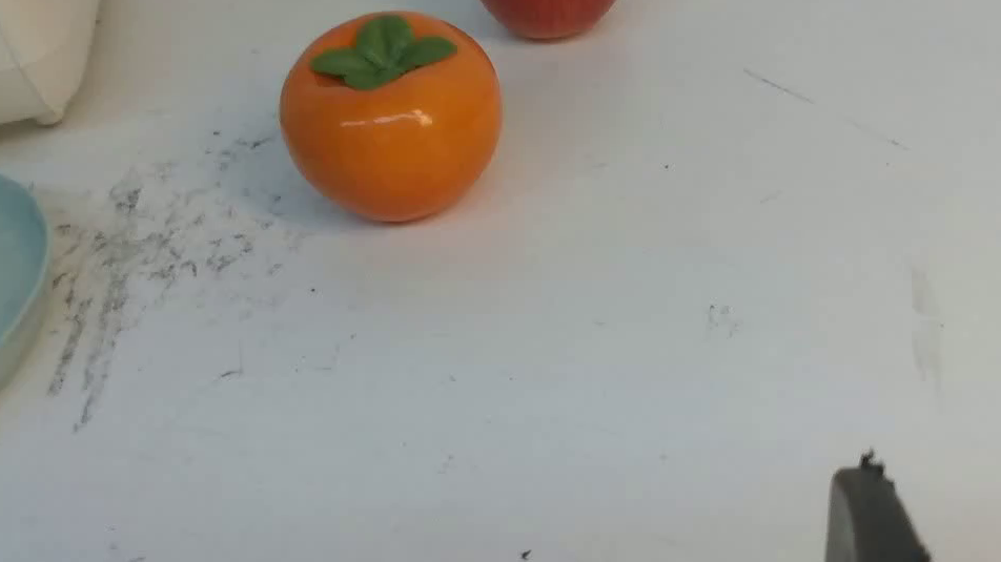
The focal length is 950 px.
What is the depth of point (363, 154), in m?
0.333
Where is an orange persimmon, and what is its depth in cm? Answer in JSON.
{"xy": [390, 96], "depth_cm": 33.1}
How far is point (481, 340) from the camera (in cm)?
32.0
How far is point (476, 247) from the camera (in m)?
0.357
